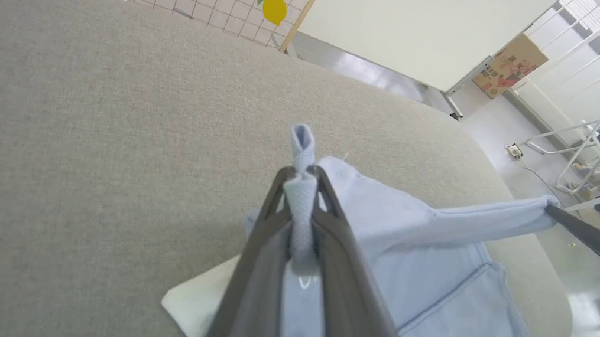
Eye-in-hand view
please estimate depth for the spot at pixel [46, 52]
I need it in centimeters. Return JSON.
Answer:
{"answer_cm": 21.4}
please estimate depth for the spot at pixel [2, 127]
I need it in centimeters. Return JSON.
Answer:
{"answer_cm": 17.2}
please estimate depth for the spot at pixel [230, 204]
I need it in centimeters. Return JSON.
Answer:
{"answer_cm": 23.2}
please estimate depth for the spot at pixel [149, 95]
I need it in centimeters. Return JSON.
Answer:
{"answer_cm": 24.3}
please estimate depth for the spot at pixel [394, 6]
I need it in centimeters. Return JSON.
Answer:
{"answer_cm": 114.5}
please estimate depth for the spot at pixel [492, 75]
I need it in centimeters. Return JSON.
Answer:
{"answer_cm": 253.1}
